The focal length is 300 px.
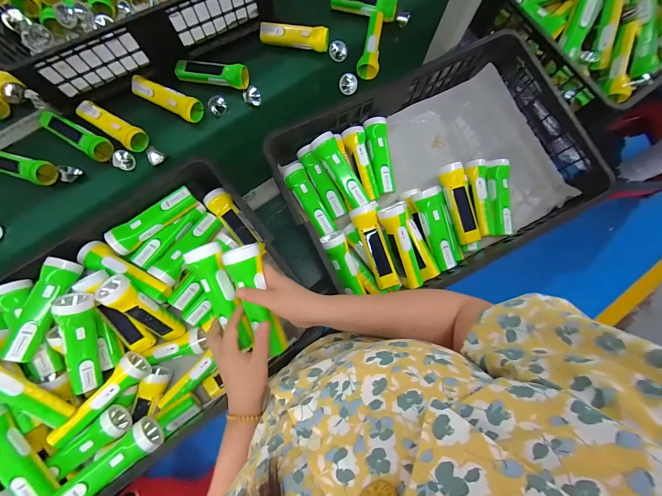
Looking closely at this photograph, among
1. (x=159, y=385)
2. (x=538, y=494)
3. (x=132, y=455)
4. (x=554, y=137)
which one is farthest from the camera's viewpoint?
(x=554, y=137)

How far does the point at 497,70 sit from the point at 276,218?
2.119 feet

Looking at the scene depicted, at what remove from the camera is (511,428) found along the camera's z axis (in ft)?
0.639

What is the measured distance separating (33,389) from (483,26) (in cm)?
122.9

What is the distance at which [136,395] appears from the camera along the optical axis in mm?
584

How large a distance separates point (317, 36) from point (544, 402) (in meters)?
0.860

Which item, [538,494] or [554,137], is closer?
[538,494]

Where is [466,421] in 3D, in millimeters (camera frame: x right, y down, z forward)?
(92, 117, 203)

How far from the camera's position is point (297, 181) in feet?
2.168

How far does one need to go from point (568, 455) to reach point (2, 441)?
73.3 centimetres

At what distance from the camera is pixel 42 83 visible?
66.4 cm

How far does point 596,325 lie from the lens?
0.230m

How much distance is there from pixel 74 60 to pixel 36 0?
0.214 metres

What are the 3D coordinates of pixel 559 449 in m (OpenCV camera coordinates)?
(0.132, 0.116, 0.173)

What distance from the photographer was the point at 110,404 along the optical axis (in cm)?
53.0

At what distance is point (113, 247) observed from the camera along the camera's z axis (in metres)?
0.560

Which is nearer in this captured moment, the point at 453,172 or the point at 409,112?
the point at 453,172

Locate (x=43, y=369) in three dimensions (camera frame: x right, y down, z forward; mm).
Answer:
(-495, 209, 518)

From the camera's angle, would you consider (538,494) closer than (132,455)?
Yes

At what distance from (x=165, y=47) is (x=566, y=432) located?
0.941 metres

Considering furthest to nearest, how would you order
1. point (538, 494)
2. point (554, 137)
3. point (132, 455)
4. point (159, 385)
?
point (554, 137)
point (159, 385)
point (132, 455)
point (538, 494)

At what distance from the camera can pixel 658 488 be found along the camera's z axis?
149 millimetres

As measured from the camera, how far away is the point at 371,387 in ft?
0.862
